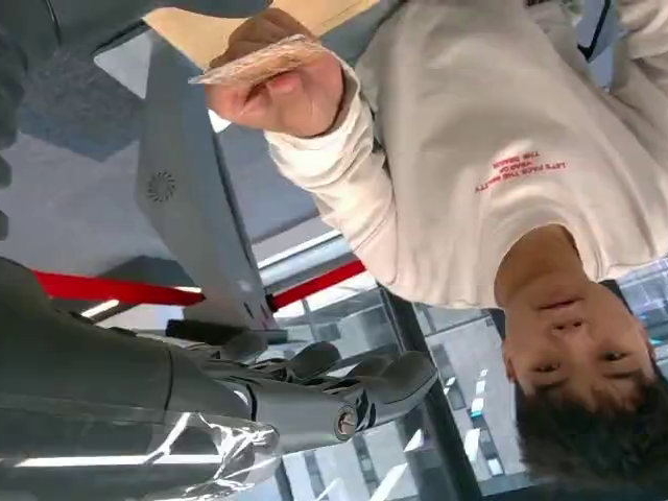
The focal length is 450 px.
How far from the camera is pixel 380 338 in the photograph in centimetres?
342.8

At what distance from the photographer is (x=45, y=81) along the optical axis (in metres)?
1.484

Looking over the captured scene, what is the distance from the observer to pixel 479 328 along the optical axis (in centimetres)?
318.8

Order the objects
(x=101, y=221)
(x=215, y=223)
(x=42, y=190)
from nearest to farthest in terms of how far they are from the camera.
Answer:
(x=215, y=223)
(x=42, y=190)
(x=101, y=221)

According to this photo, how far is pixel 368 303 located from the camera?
3.497 metres

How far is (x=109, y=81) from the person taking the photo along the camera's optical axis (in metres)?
1.583

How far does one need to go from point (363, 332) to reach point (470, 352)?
2.573ft

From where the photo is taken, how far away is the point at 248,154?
2.375 metres

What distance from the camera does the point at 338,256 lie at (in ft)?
13.409

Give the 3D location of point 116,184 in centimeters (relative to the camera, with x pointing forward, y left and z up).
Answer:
(224.9, 111.0, 33.8)

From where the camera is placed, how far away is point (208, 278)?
1.194 meters

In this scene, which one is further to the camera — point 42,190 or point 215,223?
point 42,190

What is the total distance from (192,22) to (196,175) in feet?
2.856

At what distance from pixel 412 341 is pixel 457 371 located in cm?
38.7

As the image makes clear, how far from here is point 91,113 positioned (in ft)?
5.602

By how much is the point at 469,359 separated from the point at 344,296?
3.352ft

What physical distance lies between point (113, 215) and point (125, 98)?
3.397ft

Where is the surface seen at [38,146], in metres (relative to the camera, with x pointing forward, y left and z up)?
(1.779, 1.208, 0.424)

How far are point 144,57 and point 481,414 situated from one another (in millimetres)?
2893

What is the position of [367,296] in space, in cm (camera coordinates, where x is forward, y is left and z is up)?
(350.7, -25.8, -35.9)

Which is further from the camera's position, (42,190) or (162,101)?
(42,190)

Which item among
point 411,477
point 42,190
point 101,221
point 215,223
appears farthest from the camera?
point 411,477

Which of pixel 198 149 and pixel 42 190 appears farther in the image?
pixel 42 190
